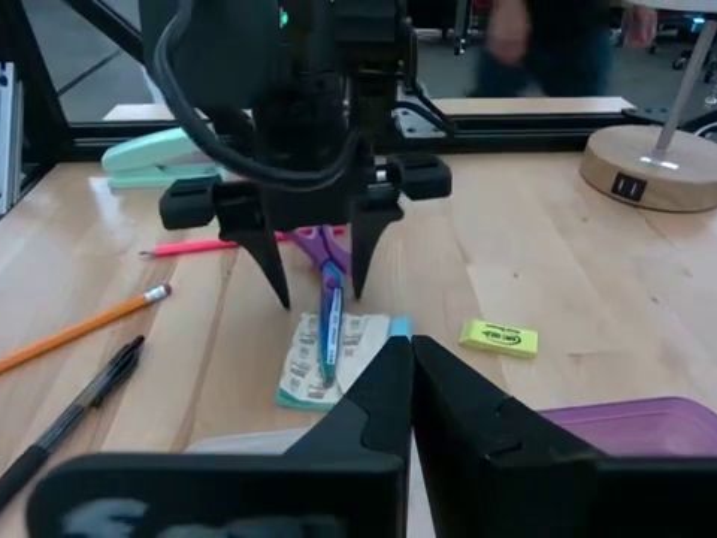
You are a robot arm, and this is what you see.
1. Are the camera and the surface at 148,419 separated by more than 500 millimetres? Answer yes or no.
no
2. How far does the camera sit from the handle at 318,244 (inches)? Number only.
14.6
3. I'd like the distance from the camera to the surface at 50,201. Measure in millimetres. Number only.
473
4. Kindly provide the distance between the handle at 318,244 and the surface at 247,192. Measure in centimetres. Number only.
8.6
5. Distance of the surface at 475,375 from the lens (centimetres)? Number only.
8.3
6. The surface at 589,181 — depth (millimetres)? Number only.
492
